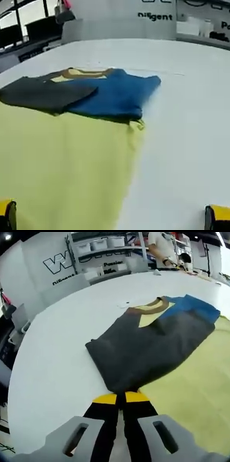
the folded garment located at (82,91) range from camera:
28.4 cm
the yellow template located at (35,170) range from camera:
14.9 cm
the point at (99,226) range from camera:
10.0 cm
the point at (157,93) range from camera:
27.4 cm
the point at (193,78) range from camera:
33.1 cm
